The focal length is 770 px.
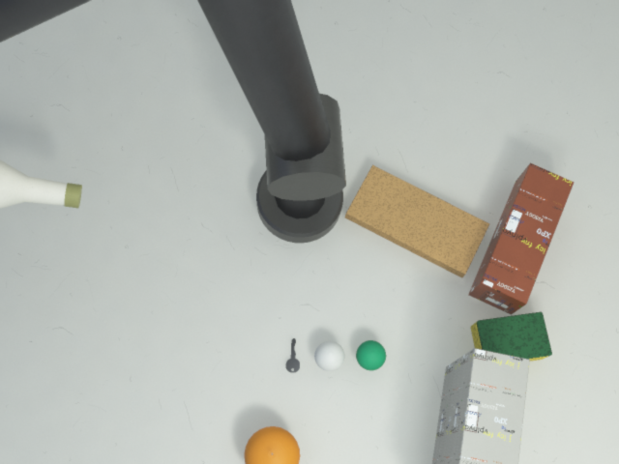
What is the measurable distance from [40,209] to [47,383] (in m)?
0.24

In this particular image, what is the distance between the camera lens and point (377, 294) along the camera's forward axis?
107.0cm

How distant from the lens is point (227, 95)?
115.3 cm

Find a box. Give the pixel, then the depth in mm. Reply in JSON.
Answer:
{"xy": [521, 239], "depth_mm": 1029}

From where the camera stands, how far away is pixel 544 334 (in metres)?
1.02

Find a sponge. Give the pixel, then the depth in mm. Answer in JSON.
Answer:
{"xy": [514, 335], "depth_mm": 1020}

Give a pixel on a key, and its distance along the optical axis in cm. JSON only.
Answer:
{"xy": [293, 360], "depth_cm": 103.4}

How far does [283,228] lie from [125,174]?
24.7cm

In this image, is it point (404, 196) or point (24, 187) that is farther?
point (404, 196)

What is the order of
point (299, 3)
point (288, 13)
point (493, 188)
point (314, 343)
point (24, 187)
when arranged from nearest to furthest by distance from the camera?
point (288, 13) < point (24, 187) < point (314, 343) < point (493, 188) < point (299, 3)

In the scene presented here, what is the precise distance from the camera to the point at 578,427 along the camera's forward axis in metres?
1.03

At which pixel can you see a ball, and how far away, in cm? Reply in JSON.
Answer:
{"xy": [370, 355], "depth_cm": 100.4}

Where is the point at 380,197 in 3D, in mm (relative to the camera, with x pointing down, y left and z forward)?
(-48, -100, 1090)

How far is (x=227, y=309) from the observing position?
105.4 centimetres

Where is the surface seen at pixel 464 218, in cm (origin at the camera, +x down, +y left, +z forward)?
(-1.8, -21.8, 108.6)

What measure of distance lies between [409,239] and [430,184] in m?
0.10

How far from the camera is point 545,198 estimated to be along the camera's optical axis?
1.05 metres

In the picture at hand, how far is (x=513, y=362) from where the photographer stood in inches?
35.01

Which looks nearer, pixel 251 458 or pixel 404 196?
pixel 251 458

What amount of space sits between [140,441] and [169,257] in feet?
0.81

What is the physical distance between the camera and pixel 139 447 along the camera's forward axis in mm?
995
